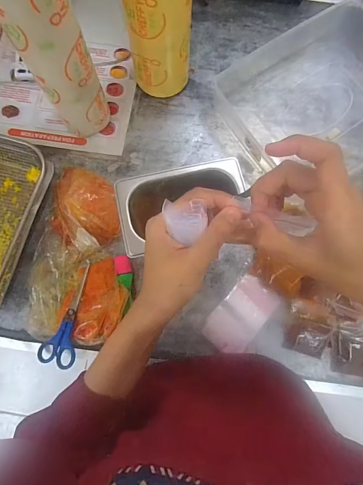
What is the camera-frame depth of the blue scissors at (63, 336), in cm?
49.4
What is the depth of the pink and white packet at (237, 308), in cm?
50.6
